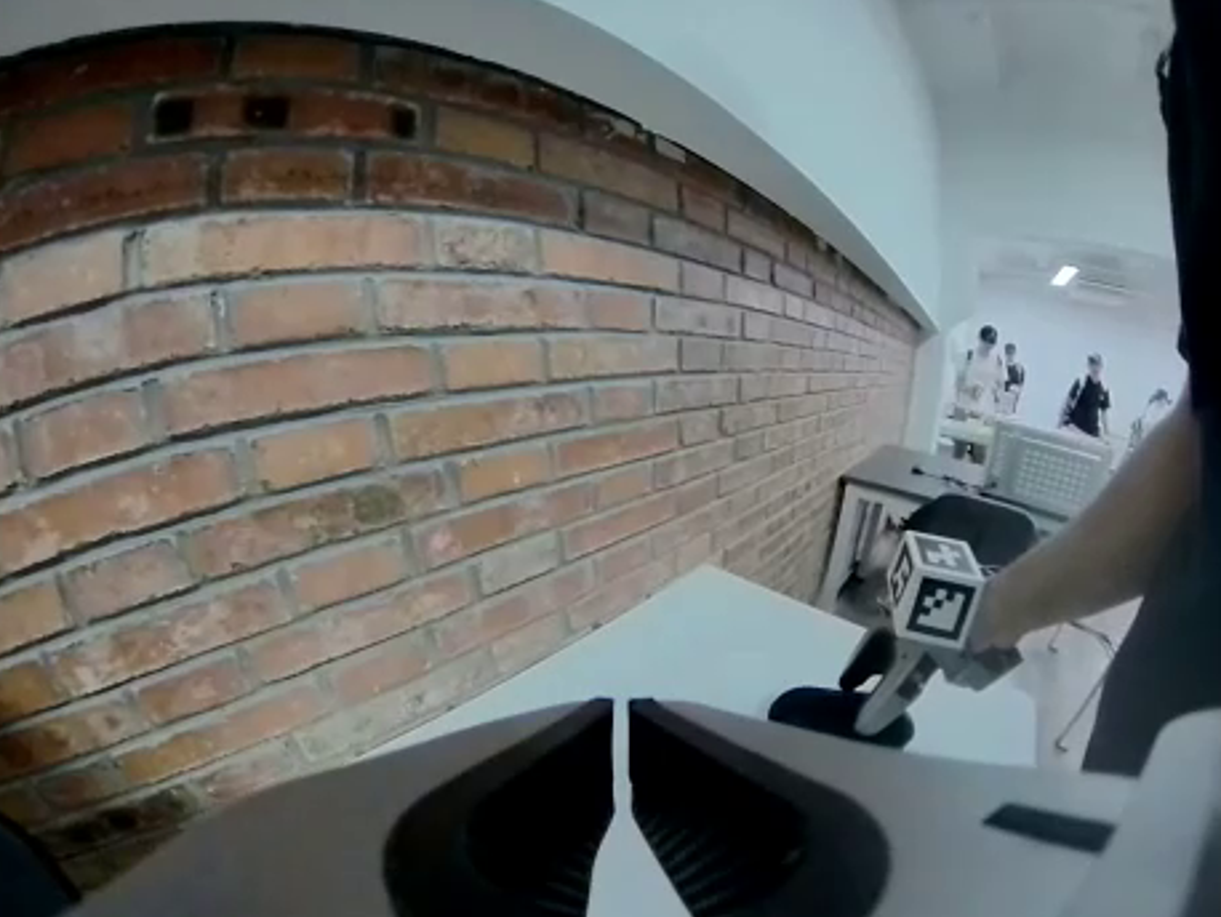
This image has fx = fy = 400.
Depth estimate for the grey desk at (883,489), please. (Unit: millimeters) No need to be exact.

From where the picture was taken, the grey desk at (883,489) is about 1254 mm away.

